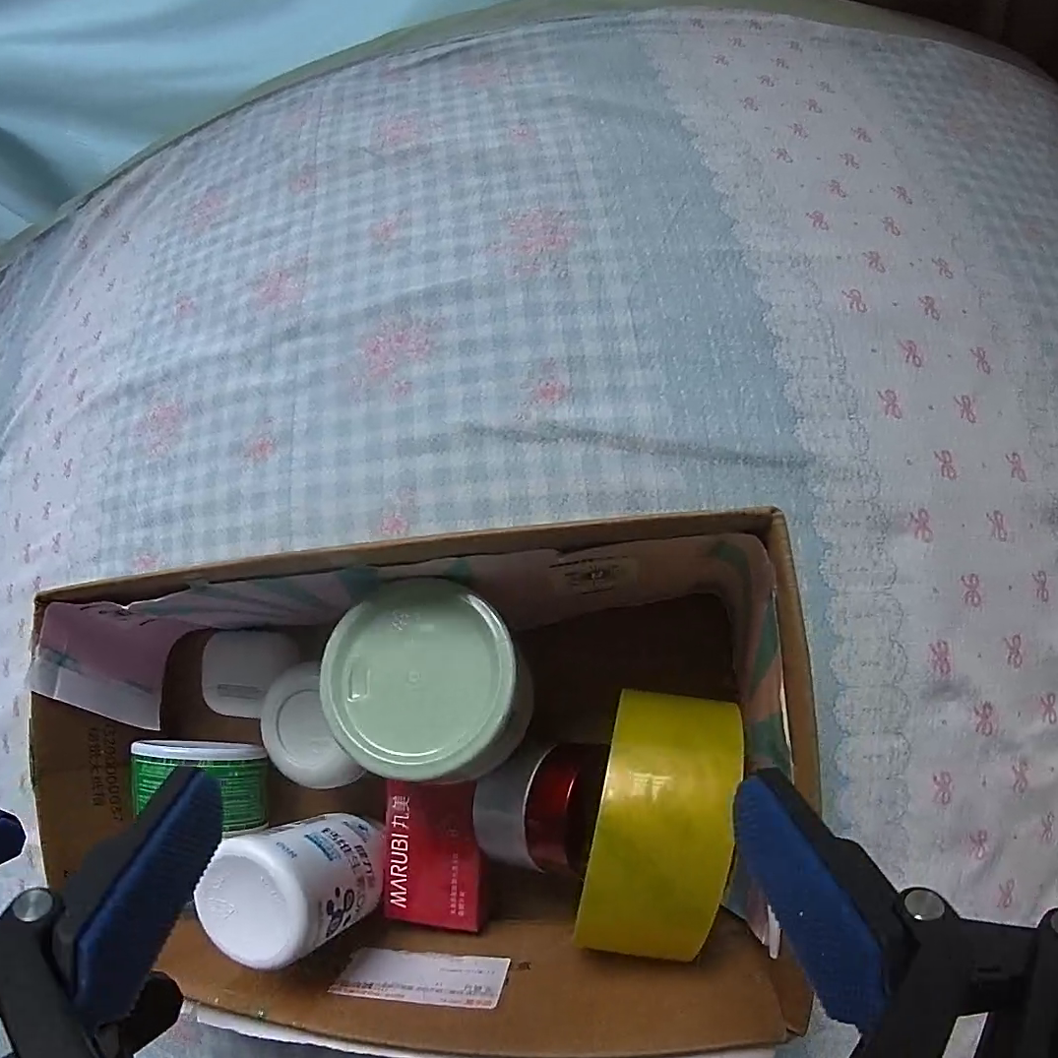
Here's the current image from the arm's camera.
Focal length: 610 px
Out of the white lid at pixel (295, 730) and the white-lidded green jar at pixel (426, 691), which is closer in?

Going with the white-lidded green jar.

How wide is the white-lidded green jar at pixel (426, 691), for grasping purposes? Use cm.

About 6.8 centimetres, judging by the image.

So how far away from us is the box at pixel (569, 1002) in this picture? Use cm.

The camera is 17.2 centimetres from the box at pixel (569, 1002).

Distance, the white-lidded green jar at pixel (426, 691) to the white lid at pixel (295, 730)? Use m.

Somewhere around 0.082 metres.

